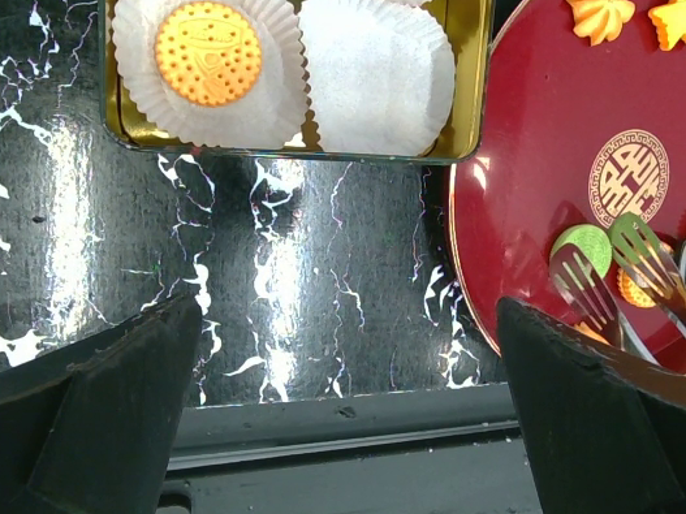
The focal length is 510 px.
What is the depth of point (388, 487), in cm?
33.7
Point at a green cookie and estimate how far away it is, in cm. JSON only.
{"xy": [581, 242], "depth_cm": 33.4}
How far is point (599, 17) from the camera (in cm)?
30.1
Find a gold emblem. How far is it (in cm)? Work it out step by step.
Location: (629, 177)
Edges: (628, 130), (628, 211)
Span in pixels = 211 − 130 = 81 px
Physical span ≈ 5.5 cm
Distance = focal length × physical span / span in pixels = 510 × 5.5 / 81 = 34.6 cm
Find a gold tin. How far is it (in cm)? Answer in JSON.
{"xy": [475, 40], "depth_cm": 25.5}
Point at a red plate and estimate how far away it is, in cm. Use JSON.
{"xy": [551, 119], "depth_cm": 31.8}
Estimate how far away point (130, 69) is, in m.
0.223
